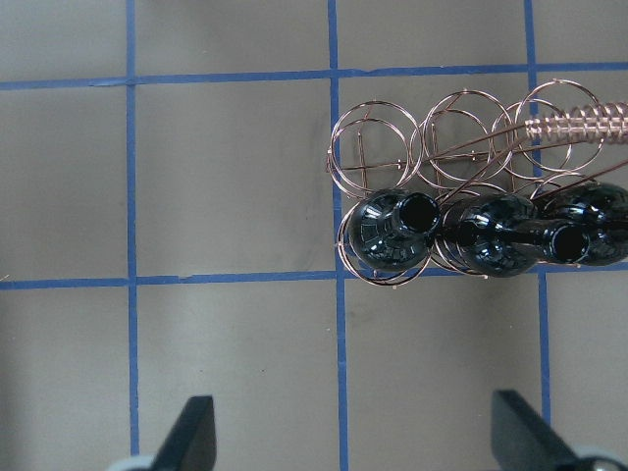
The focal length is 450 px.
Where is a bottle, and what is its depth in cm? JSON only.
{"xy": [393, 225], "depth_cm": 29.4}
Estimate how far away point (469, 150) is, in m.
0.540
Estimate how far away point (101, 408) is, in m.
0.532
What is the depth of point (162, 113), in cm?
54.0
